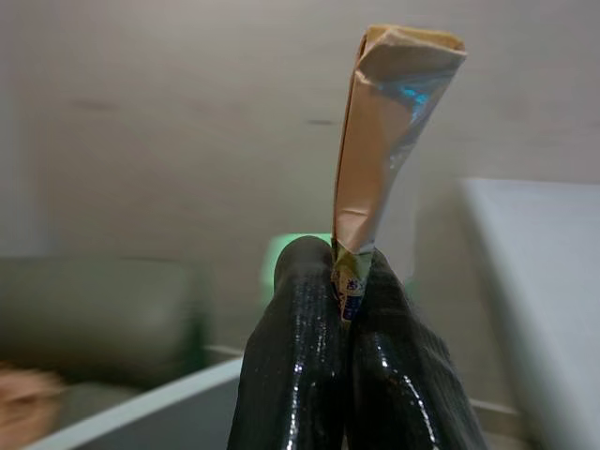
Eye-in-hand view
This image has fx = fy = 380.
[request] Where along the depth axis is the surface at (495, 158), counting from the camera?
[reply] around 33.5 in
[request] How far apart, point to point, are the surface at (186, 13) and the surface at (359, 260)?
[reply] around 40.0 in
[request] Find the distance between the surface at (186, 13) and the camera.
[reply] around 34.9 in
[request] Tell me how far into the scene the surface at (507, 248) sits, measured from the camera.
[reply] around 18.5 in
[request] i need the depth for the surface at (359, 260)
[reply] around 2.4 in
[request] Depth reading at the surface at (131, 416)?
[reply] around 15.1 in
[request] nearer the camera? the surface at (277, 37) or the surface at (404, 297)
[reply] the surface at (404, 297)
[request] How far off is the surface at (507, 248) from the surface at (404, 297)?
[reply] around 18.4 in
